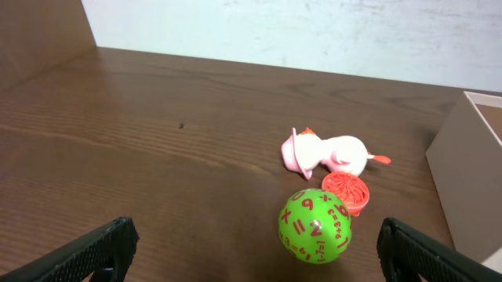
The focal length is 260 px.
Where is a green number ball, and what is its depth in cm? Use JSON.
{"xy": [314, 216], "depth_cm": 20.7}
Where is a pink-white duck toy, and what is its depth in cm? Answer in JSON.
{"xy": [340, 152], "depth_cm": 30.1}
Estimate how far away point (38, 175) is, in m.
0.312
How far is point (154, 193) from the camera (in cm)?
29.8
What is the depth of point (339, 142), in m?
0.311
